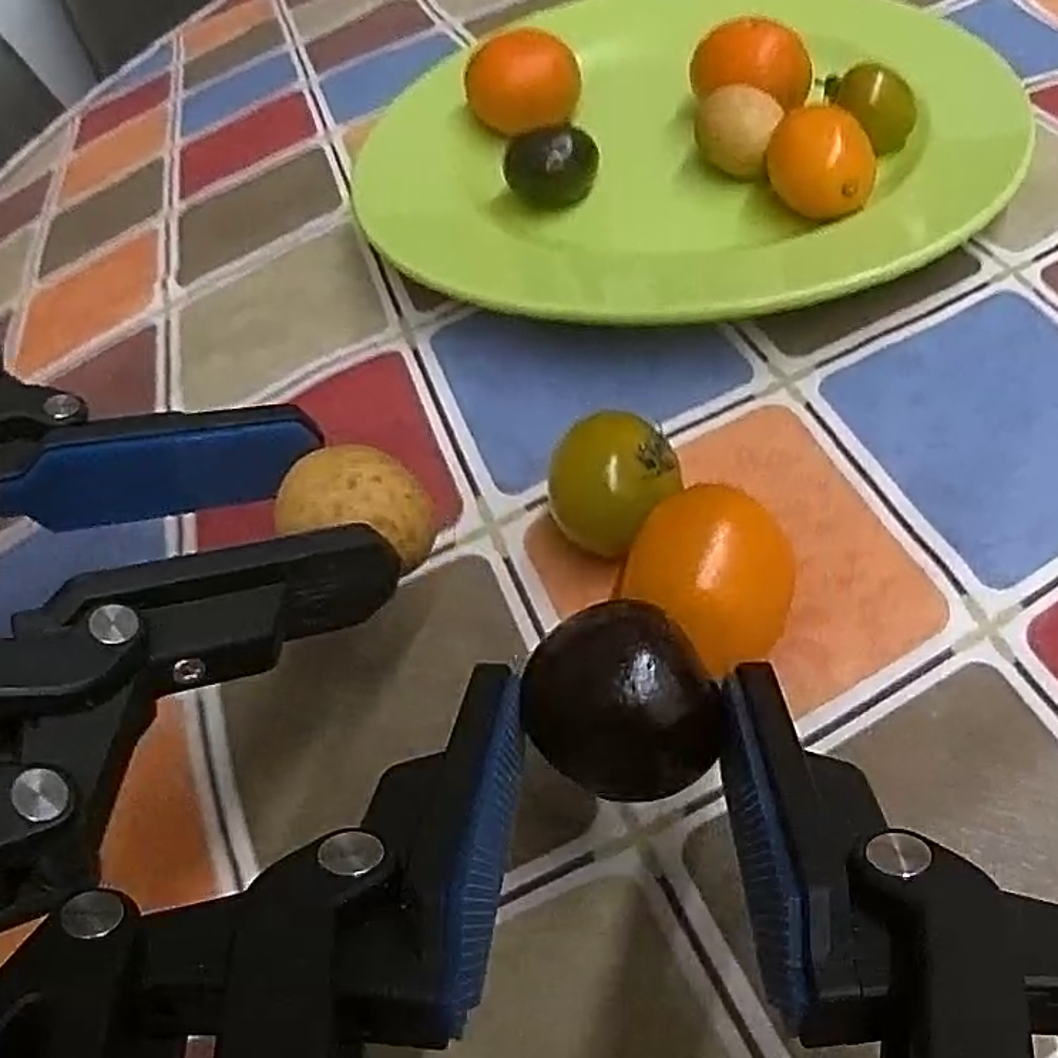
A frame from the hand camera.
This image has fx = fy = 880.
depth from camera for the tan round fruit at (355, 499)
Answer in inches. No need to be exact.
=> 5
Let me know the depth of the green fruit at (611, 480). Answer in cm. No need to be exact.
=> 17
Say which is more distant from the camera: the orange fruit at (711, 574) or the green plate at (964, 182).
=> green plate
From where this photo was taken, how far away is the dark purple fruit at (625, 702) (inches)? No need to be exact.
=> 4
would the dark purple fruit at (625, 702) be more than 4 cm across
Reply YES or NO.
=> NO.
